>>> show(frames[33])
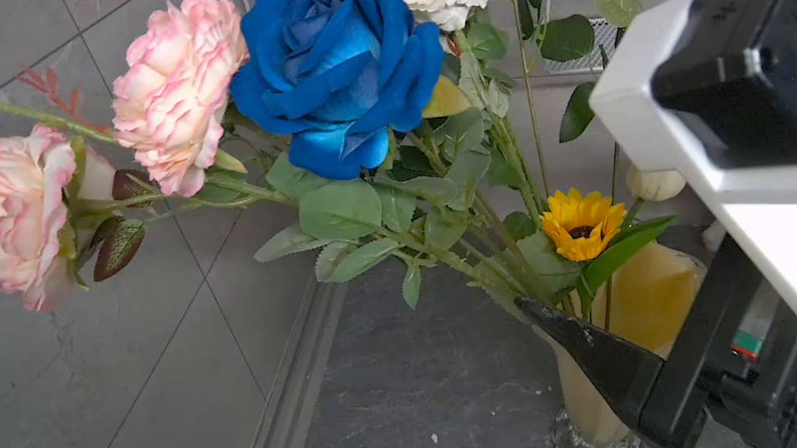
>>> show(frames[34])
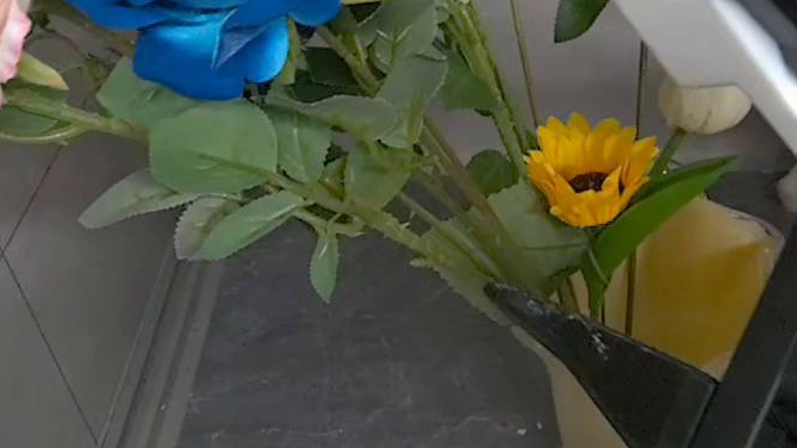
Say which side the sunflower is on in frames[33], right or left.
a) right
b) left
a) right
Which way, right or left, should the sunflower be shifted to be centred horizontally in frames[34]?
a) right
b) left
b) left
